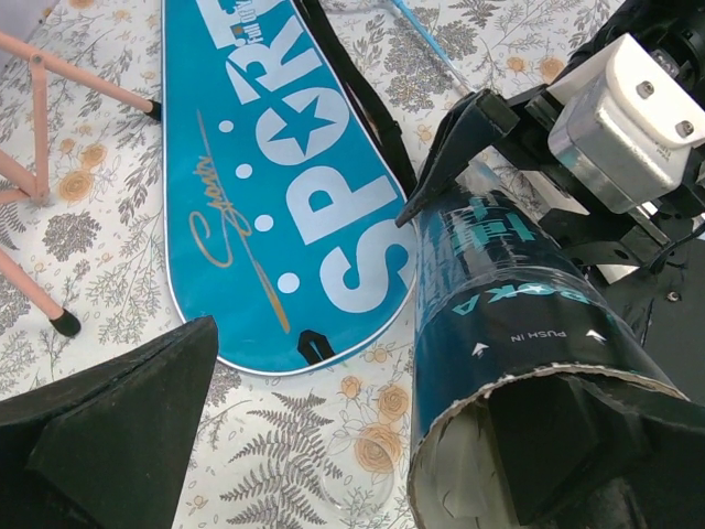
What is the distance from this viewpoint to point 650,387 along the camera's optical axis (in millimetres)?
95

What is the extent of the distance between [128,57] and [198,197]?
0.797ft

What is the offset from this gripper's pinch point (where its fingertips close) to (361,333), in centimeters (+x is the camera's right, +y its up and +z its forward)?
(1.1, -4.0, 26.9)

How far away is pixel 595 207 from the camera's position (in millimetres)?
244

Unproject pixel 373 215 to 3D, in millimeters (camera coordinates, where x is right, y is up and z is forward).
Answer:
(21, 47, 461)

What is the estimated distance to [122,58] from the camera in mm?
582

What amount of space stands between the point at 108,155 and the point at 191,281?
20.1 cm

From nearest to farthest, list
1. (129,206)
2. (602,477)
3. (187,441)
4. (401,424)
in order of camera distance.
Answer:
1. (602,477)
2. (187,441)
3. (401,424)
4. (129,206)

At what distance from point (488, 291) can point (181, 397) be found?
0.287ft

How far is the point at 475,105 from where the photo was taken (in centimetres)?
21.5

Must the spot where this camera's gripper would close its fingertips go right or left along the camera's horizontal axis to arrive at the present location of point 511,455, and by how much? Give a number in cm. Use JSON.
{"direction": "right", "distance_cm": 4.2}

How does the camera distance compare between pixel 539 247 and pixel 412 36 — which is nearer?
pixel 539 247

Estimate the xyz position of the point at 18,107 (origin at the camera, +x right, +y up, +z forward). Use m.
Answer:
(-0.404, 0.190, 0.568)

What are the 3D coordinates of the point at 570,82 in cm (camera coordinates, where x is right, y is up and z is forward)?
(9.5, 8.0, 20.7)

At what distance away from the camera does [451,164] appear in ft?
0.847

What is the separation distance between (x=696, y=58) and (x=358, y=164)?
0.300 meters

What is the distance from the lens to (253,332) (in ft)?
1.402

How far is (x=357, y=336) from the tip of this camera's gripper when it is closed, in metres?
0.271

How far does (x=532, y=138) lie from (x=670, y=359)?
11.08 inches

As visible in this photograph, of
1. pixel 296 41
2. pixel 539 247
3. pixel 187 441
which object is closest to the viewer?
pixel 187 441

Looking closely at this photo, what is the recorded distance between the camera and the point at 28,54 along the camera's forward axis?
0.394m

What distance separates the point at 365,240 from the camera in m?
0.455

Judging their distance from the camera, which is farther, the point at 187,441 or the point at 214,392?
the point at 214,392

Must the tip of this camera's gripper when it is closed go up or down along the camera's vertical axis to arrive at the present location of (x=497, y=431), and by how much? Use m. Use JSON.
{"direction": "down", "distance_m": 0.025}

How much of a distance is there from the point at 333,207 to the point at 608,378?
39.1cm

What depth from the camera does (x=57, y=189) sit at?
1.713 feet

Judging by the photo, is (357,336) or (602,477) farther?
(357,336)
